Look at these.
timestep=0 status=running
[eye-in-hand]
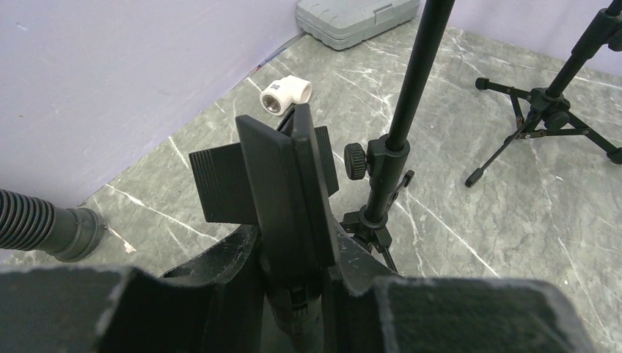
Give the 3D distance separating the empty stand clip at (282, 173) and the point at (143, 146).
About 36.4 cm.
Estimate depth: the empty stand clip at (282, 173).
About 8.6 cm.
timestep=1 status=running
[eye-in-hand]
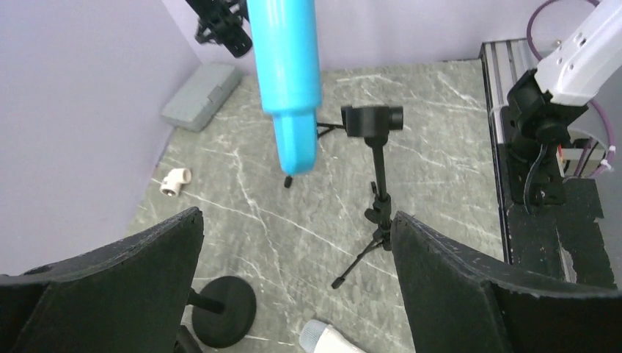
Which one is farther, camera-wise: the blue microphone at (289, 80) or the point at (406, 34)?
The point at (406, 34).
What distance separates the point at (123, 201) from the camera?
About 67.3 cm.
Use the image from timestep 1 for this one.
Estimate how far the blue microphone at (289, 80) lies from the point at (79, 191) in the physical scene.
About 61.0 cm.
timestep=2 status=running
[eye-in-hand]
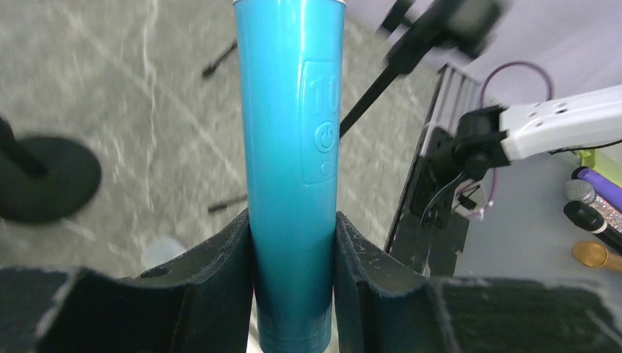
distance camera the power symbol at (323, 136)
About 10.0 cm.
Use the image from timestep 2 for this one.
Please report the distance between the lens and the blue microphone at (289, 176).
About 10.0 cm.
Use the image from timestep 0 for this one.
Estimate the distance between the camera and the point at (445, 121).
About 42.1 cm.
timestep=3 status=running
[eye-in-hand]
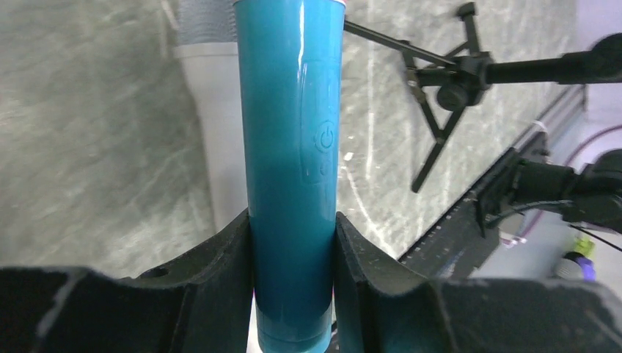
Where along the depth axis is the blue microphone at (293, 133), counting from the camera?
About 9.7 cm.
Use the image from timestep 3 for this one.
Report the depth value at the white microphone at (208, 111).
About 16.0 cm.
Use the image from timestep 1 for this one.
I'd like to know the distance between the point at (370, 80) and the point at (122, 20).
About 54.2 cm.
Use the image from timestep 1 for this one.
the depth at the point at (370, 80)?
About 71.8 cm.
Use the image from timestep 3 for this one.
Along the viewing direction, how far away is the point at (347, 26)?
About 21.8 cm.
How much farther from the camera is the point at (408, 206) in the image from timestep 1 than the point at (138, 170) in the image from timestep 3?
36.5 cm.
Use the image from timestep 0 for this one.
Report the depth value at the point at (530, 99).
About 36.5 cm.
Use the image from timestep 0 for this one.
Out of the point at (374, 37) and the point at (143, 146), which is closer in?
The point at (143, 146).
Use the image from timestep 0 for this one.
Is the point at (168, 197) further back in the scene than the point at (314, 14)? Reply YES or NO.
NO.
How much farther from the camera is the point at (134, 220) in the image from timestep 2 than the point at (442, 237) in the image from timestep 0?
5.6 cm.
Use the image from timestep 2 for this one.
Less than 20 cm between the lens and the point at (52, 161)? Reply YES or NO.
NO.
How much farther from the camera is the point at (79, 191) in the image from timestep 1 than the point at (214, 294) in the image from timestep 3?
51.6 cm.
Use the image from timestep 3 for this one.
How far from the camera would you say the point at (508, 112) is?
About 41.9 cm.
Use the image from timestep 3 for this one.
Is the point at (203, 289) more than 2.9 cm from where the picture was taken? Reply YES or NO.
YES.
